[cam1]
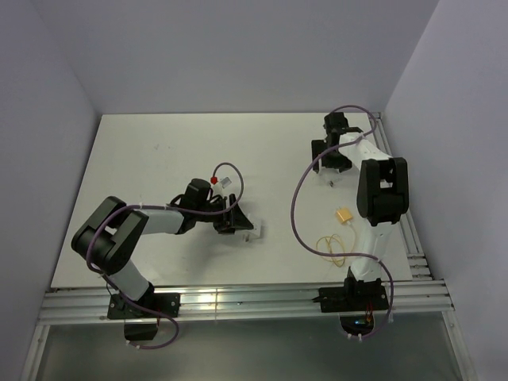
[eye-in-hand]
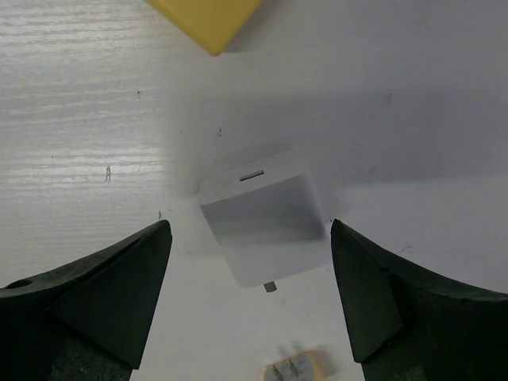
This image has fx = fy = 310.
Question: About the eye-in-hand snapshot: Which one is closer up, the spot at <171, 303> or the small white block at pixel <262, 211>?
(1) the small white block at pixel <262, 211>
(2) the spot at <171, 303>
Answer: (1) the small white block at pixel <262, 211>

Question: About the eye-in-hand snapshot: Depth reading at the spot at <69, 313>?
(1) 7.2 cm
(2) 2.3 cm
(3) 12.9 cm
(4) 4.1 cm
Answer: (1) 7.2 cm

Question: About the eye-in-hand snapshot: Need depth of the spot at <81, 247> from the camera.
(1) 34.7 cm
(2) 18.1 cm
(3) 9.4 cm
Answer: (2) 18.1 cm

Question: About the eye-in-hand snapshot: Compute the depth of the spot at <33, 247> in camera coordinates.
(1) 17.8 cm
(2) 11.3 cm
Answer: (1) 17.8 cm

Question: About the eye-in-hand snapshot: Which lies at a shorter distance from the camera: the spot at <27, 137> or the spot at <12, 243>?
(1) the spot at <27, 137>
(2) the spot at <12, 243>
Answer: (1) the spot at <27, 137>

